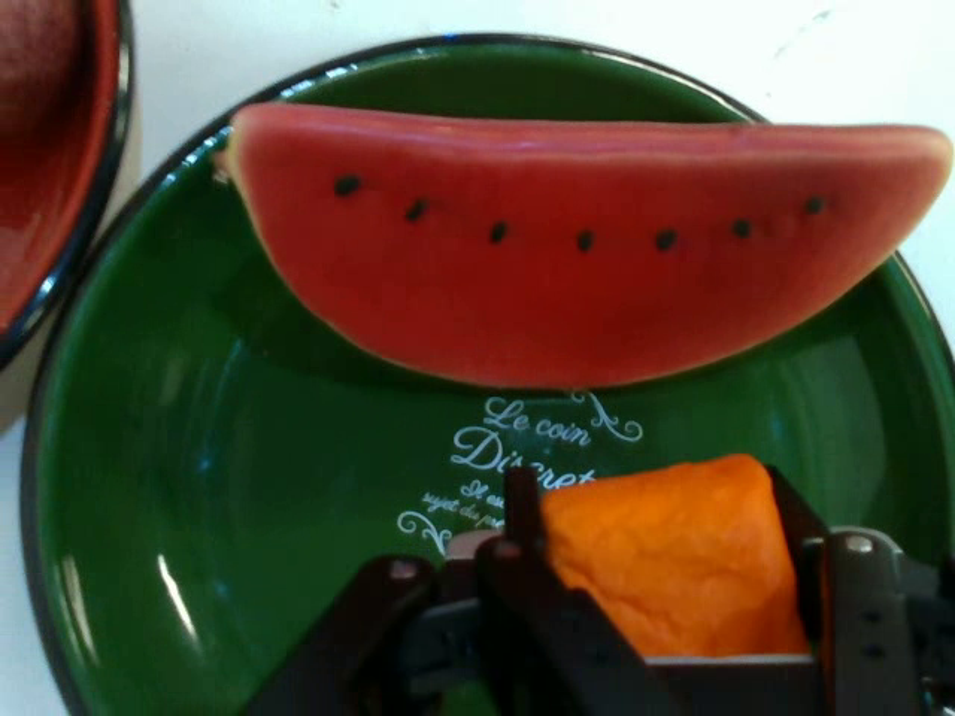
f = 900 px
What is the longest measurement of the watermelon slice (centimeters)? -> Approximately 13.7 cm.
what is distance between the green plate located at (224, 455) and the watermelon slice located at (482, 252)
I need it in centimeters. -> Approximately 9.1 cm.
